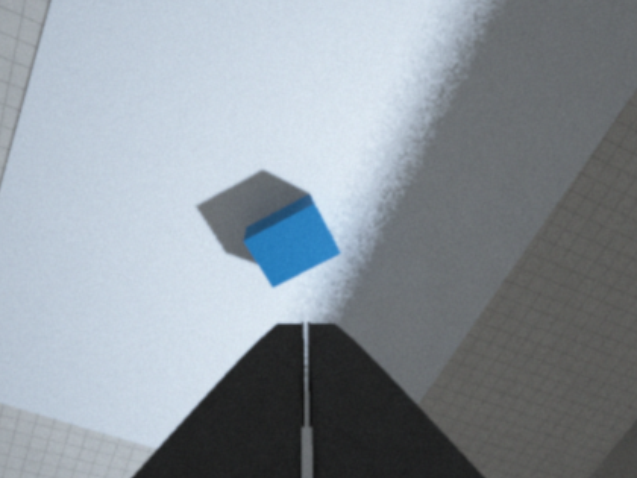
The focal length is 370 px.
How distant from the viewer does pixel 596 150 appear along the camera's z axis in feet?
0.97

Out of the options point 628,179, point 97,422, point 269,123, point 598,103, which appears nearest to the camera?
point 269,123

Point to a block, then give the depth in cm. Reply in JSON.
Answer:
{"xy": [290, 242], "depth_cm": 25.8}

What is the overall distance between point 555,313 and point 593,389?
10.2cm

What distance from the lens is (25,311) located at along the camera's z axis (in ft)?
0.93

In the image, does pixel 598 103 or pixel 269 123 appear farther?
pixel 598 103

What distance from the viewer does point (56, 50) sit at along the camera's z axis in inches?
8.86

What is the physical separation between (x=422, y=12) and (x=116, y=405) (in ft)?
1.29

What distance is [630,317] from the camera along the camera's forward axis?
1.169 ft

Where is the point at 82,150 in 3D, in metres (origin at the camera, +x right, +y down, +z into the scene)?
(-0.164, -0.061, 0.248)

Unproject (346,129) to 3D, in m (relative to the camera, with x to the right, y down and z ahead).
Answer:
(0.020, -0.078, 0.265)

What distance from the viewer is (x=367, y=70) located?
25.3 centimetres

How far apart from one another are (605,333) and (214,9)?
42.1 cm

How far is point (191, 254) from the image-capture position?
0.28m

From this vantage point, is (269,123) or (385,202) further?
(385,202)

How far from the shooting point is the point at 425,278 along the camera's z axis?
1.036 ft

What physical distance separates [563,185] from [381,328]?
0.600ft

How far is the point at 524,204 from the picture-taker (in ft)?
0.99
